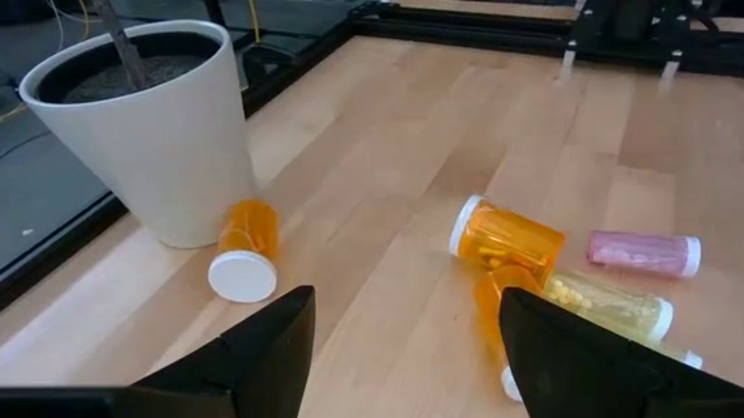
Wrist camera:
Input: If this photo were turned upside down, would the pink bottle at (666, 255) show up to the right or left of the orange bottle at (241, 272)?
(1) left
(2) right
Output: (1) left
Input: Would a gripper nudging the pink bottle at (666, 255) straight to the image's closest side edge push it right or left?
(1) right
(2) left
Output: (1) right
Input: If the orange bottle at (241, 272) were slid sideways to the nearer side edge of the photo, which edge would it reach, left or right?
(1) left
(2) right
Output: (1) left
